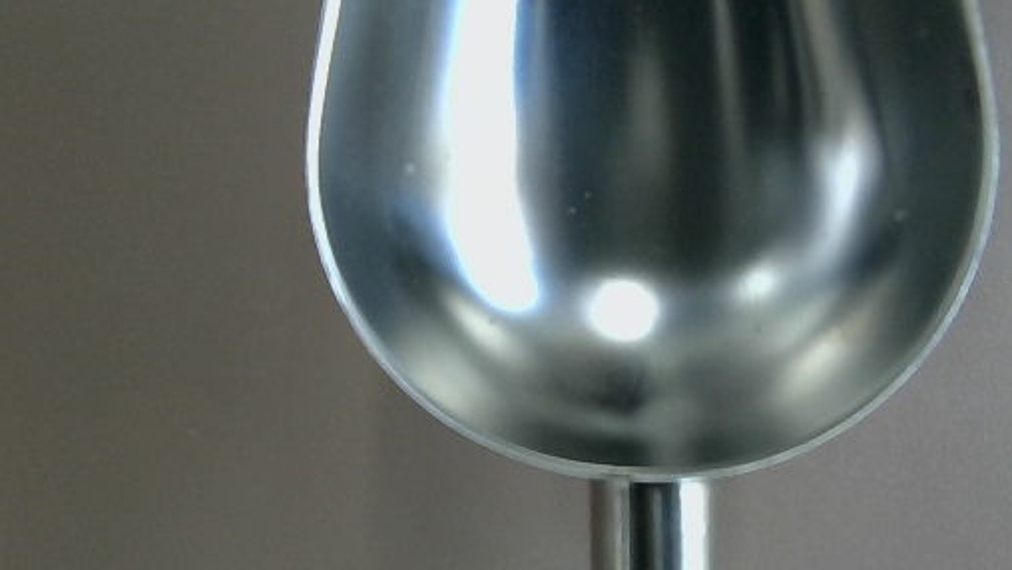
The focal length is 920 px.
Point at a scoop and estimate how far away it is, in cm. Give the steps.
Position in the image: (652, 126)
Edges: (369, 346), (929, 346)
Size in pixels = 929 - 369 = 560 px
True size: about 7.7 cm
Depth = focal length * true size / size in pixels = 920 * 7.7 / 560 = 12.7 cm
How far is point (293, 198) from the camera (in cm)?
22.8
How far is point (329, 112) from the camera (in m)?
0.129
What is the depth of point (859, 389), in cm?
12.7
